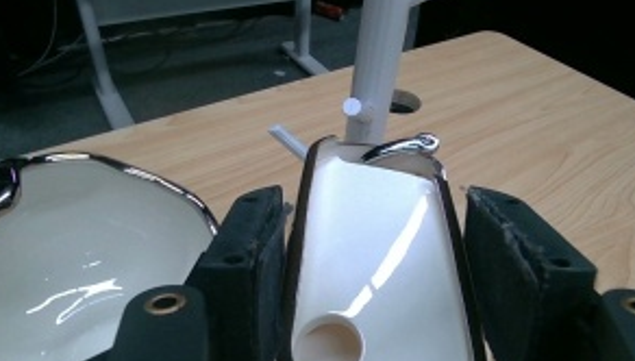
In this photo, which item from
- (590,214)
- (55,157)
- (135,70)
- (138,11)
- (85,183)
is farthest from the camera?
(135,70)

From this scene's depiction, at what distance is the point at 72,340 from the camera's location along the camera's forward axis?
9.70 inches

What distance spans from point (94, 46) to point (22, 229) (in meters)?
1.45

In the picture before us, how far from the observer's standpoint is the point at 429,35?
1375 millimetres

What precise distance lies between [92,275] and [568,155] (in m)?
0.41

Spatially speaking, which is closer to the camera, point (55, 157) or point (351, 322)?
point (351, 322)

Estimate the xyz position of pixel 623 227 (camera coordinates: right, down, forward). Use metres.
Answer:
(0.247, 0.038, 0.372)

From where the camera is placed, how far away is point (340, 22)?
7.536ft

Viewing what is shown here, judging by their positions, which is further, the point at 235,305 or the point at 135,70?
the point at 135,70

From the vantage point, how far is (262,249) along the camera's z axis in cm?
7.7

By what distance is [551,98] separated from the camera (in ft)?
1.72

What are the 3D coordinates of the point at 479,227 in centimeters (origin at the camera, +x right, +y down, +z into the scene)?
(3.2, 0.9, 9.2)

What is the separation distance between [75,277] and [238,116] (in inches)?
9.55

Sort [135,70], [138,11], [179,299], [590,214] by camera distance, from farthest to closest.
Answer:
1. [135,70]
2. [138,11]
3. [590,214]
4. [179,299]

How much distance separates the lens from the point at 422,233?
93 mm

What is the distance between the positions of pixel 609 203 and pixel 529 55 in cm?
28.0

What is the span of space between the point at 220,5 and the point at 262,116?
1.37 metres

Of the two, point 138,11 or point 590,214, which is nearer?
point 590,214

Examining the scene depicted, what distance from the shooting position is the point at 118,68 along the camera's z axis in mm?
1791

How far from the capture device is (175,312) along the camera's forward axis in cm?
6.5

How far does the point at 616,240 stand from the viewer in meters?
0.36

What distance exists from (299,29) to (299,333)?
73.05 inches

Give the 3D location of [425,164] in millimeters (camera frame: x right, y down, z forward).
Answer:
(27, -4, 118)
